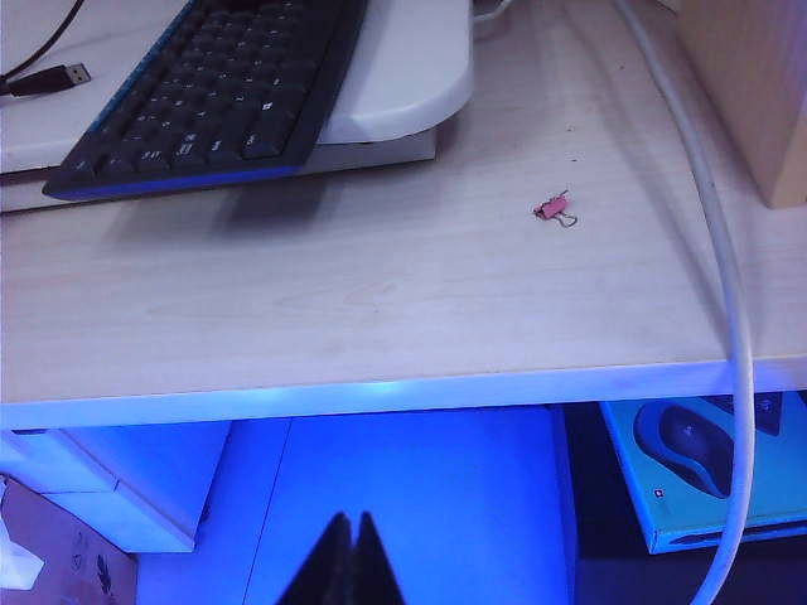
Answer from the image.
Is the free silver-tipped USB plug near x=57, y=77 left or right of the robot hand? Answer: Left.
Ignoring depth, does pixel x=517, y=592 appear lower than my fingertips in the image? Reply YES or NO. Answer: YES.
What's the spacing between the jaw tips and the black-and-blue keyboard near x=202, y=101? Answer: 280 mm.
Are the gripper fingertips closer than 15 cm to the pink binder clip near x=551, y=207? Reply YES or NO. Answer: NO.
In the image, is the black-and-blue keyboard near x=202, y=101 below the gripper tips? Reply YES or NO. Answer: NO.
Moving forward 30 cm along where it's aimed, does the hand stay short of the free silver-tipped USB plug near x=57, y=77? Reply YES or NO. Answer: YES.
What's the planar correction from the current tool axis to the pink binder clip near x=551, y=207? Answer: 81 mm right / 39 mm down.
